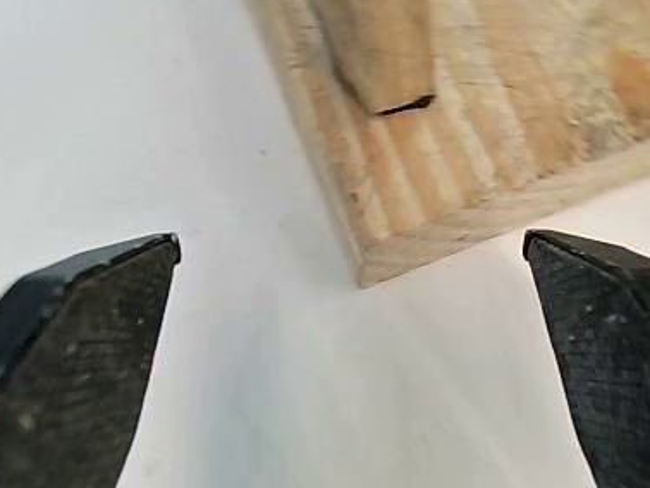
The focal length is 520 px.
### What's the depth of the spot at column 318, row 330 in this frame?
The spot at column 318, row 330 sits about 12.9 centimeters away.

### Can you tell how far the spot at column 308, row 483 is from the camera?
The spot at column 308, row 483 sits about 11.4 centimeters away.

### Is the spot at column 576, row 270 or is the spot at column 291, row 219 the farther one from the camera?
The spot at column 291, row 219 is the more distant one.

